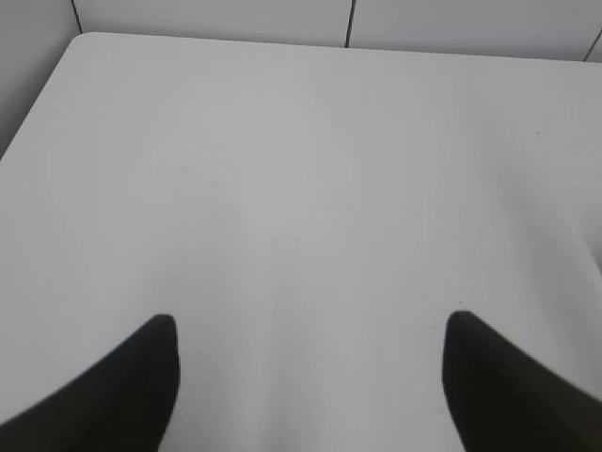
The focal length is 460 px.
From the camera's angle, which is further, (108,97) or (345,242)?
(108,97)

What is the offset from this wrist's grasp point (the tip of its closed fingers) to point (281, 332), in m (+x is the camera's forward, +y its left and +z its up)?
(0.255, 0.018, -0.064)

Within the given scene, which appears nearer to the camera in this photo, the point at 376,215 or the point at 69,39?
the point at 376,215

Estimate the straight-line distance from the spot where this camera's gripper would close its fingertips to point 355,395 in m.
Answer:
0.249

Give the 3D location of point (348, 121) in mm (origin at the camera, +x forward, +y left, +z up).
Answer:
(574, -59, 111)

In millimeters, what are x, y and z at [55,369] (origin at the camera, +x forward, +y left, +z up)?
(345, 181, -117)

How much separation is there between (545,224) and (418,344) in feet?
0.662

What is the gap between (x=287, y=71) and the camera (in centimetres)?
64.5

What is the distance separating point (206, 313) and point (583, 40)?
0.704m

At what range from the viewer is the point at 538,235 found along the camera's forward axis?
0.460 metres

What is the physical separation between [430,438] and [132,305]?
0.821 ft

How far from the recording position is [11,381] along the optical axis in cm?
33.7

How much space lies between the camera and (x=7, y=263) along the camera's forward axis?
40.6 cm

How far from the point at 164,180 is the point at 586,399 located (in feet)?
1.490

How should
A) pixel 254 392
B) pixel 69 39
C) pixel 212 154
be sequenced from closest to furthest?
1. pixel 254 392
2. pixel 212 154
3. pixel 69 39

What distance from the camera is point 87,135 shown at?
1.737 ft

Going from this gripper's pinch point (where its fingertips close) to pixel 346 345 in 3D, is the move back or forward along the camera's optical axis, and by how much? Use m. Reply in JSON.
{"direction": "forward", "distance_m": 0.250}

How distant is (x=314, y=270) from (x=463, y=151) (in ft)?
0.822

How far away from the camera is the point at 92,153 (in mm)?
507

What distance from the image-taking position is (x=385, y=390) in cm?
34.8

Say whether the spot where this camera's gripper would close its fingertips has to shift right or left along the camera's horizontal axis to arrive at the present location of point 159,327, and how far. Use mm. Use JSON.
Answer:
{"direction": "left", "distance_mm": 35}

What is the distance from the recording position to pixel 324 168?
1.683ft

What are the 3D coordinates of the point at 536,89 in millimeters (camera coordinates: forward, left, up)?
(641, -323, 166)

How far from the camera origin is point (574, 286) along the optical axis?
1.382 feet

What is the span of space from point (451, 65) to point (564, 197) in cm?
27.2

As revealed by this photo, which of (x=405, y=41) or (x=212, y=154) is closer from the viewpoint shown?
(x=212, y=154)

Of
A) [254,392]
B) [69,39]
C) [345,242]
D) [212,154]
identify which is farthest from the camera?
[69,39]
